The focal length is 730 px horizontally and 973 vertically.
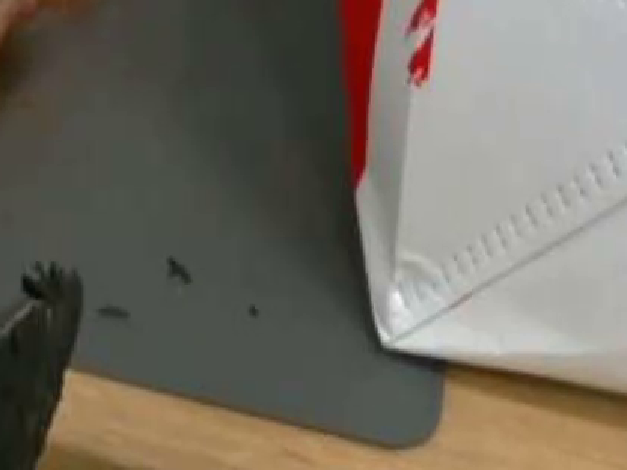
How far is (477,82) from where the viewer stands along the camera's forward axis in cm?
20.7

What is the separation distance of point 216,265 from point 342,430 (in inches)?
3.15

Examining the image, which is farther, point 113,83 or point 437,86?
point 113,83

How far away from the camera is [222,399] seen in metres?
0.23

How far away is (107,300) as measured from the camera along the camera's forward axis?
260mm

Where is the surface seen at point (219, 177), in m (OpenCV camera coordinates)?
(-0.040, -0.018, 0.319)

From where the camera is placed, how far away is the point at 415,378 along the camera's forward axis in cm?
23.4

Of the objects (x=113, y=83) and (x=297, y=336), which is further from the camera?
(x=113, y=83)

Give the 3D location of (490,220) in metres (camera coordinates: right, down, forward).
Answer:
(0.052, -0.003, 0.217)

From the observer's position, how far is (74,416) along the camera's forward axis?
221 mm

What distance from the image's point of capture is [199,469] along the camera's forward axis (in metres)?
0.21

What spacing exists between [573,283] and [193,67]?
242mm

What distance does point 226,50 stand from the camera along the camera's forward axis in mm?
413

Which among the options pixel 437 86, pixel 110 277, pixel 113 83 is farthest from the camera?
pixel 113 83

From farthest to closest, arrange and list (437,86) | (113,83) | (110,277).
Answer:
(113,83), (110,277), (437,86)

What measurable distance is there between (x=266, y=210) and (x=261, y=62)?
0.385 feet

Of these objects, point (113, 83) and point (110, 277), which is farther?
point (113, 83)

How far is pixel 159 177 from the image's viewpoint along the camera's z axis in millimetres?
318

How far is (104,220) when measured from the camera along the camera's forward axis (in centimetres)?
29.5

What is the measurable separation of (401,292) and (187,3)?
0.27m

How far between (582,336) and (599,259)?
0.02 meters

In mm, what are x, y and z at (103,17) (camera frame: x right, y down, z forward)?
(-121, -93, 431)

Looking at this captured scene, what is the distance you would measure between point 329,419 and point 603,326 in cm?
8.4
